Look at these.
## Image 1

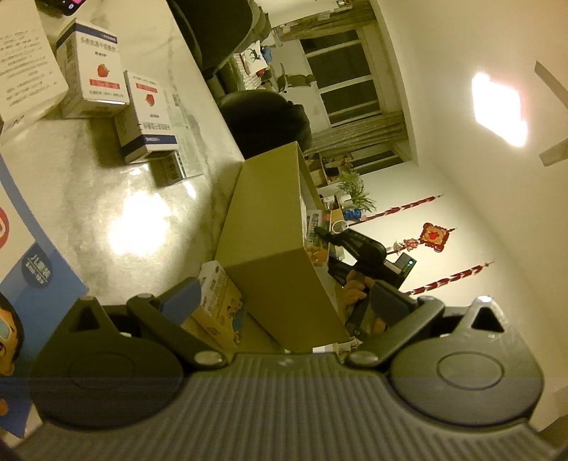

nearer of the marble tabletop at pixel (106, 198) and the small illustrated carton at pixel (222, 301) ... marble tabletop
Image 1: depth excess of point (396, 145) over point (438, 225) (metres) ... 1.65
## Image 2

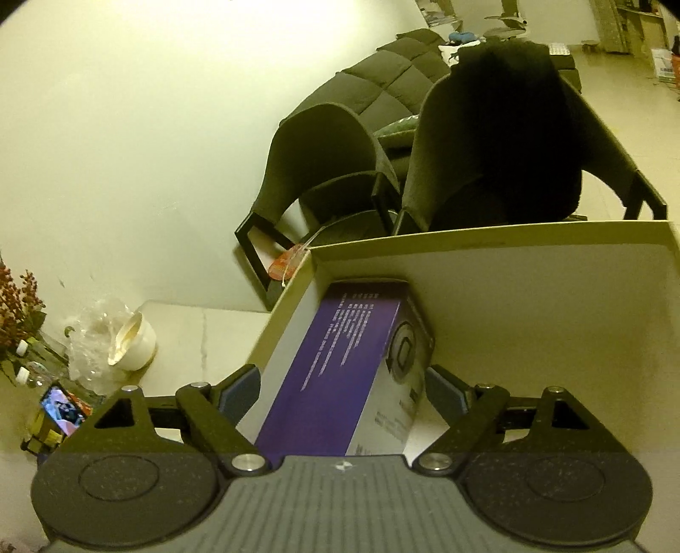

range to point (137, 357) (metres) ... 0.47
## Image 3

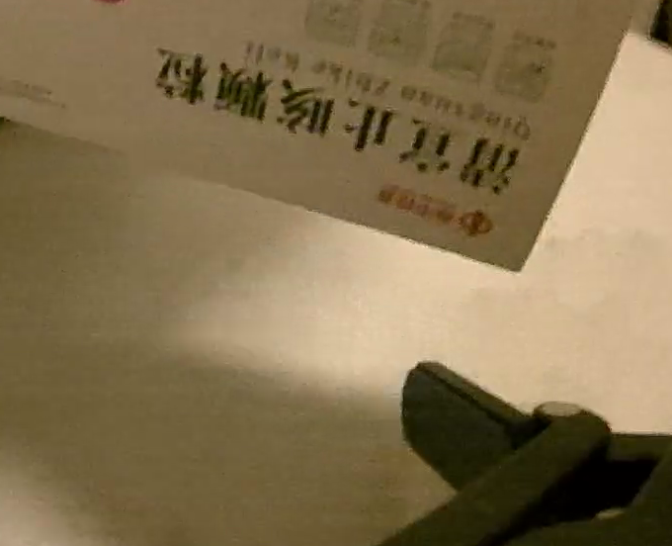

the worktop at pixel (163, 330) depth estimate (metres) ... 0.19
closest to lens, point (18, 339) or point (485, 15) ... point (485, 15)
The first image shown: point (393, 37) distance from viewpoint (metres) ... 2.84
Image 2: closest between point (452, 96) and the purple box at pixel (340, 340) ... purple box at pixel (340, 340)
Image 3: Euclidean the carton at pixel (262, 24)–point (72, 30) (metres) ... 0.04
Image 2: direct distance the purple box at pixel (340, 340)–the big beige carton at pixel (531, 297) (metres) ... 0.13
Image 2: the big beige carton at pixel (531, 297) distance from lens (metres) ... 0.18
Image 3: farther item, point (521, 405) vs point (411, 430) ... point (521, 405)
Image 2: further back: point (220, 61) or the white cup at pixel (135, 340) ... point (220, 61)
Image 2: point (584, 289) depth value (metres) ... 0.15
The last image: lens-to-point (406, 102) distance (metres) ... 0.13
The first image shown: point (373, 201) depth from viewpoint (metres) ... 3.72
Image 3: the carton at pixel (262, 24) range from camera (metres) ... 0.13
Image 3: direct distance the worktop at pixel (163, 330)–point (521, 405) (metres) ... 0.10
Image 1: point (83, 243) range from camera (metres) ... 0.15
